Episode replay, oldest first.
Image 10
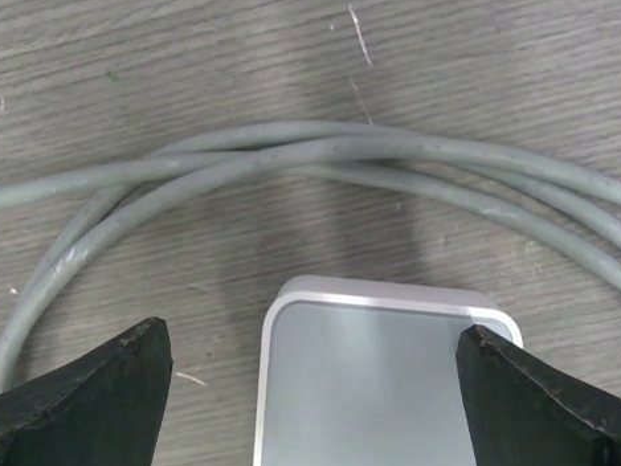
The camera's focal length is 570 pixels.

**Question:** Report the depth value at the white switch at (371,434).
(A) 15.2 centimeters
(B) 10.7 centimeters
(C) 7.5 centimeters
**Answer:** (A) 15.2 centimeters

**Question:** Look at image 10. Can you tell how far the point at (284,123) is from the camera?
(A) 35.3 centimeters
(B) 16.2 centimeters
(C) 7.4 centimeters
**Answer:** (B) 16.2 centimeters

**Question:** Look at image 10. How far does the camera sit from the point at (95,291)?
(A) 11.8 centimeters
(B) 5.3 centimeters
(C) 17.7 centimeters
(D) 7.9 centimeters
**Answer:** (C) 17.7 centimeters

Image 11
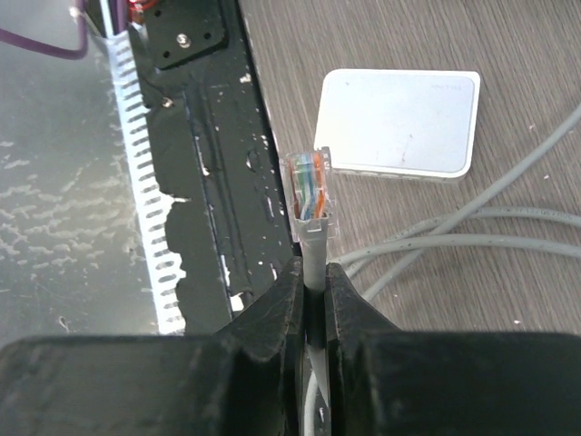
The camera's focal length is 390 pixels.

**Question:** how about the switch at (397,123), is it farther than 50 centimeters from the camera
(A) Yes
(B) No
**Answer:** (B) No

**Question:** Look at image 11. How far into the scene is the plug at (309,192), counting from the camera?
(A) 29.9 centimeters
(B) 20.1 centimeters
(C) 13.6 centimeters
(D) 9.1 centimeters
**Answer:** (D) 9.1 centimeters

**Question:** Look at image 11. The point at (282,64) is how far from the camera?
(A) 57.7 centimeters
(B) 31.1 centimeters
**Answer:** (B) 31.1 centimeters

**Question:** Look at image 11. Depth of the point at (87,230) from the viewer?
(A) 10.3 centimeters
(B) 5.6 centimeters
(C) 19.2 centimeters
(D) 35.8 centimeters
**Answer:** (D) 35.8 centimeters

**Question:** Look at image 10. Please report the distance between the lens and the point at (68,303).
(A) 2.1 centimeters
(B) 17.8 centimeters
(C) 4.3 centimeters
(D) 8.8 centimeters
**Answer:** (B) 17.8 centimeters

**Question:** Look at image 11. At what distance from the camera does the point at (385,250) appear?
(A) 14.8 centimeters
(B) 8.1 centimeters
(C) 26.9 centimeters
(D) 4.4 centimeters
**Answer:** (C) 26.9 centimeters

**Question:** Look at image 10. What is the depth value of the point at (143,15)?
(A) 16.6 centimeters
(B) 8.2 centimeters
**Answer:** (A) 16.6 centimeters

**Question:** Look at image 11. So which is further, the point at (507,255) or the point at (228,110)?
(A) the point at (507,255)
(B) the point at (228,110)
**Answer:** (B) the point at (228,110)

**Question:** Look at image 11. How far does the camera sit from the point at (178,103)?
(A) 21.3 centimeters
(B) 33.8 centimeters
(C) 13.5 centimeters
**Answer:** (B) 33.8 centimeters

